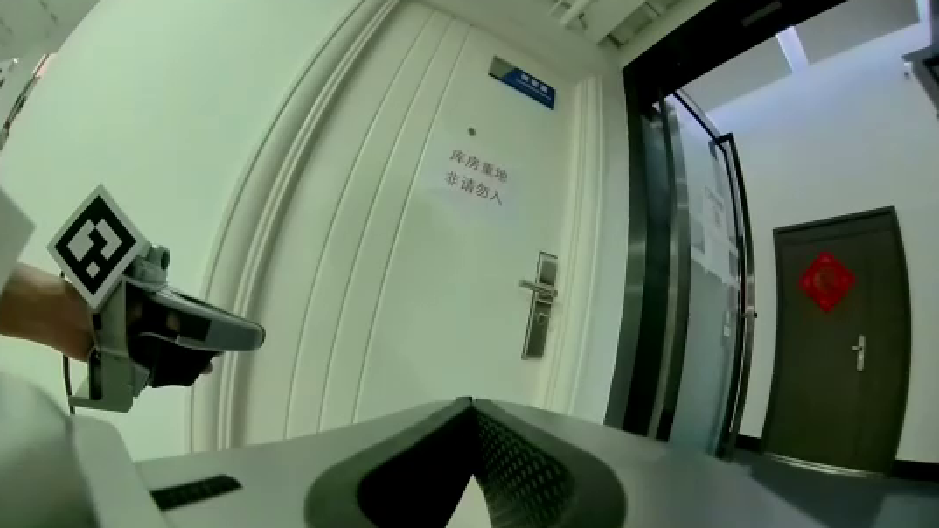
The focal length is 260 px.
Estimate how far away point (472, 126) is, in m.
0.746
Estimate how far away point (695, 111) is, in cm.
102.9
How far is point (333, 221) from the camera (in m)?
0.582
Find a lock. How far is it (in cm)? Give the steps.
Position in the image: (541, 305)
Edges: (538, 257), (538, 359)
Apparent size = 359 − 257 = 102 px
Actual size ≈ 30.6 cm
Depth = focal length × actual size / apparent size = 260 × 30.6 / 102 = 78.0 cm
